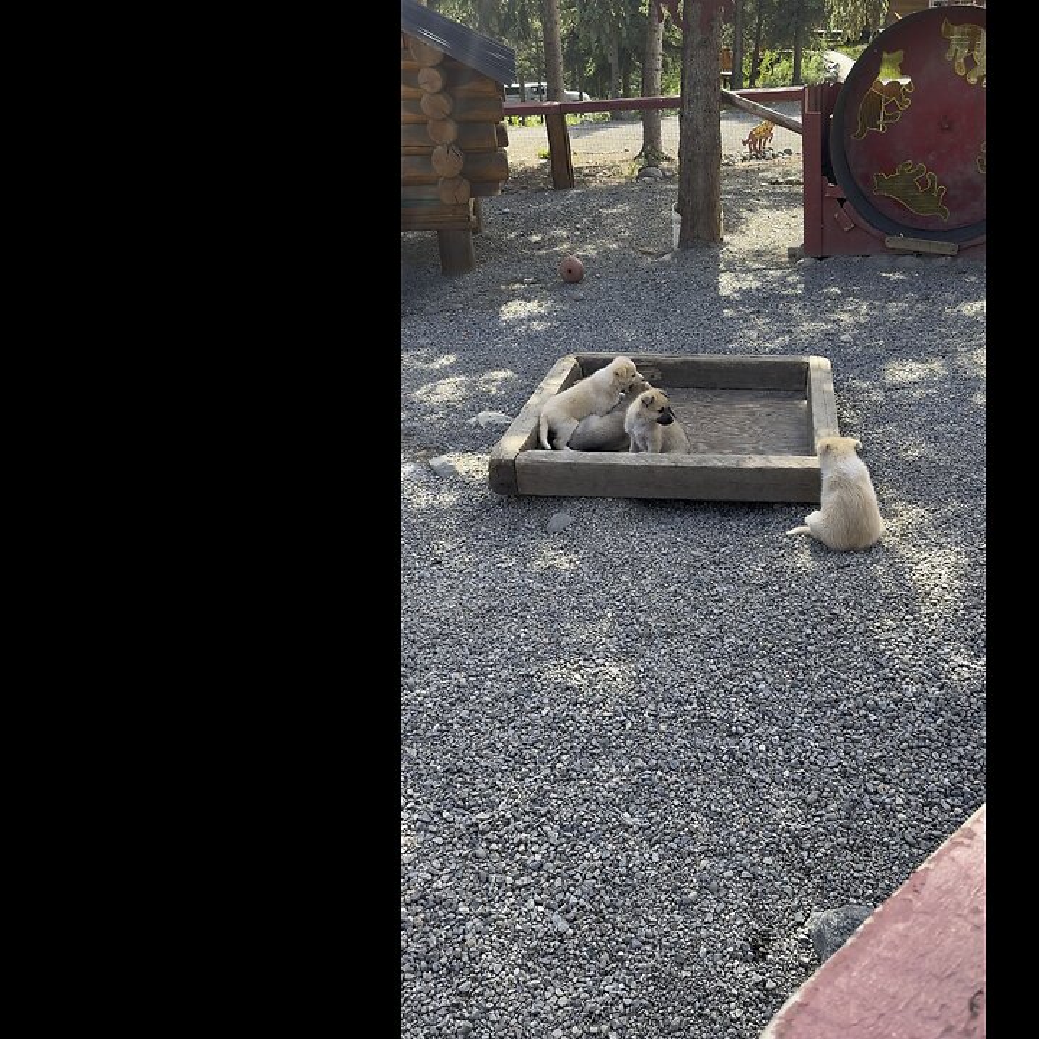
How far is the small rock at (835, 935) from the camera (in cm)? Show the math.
Opposite edges: (815, 956), (871, 906)
Real size: about 16.6 cm
Size in the image = sqrt((871 - 815)^2 + (956 - 906)^2) = 75 px
Focal length: about 1250 px
Distance = focal length * real size / size in the image = 1250 * 16.6 / 75 = 276.7 cm
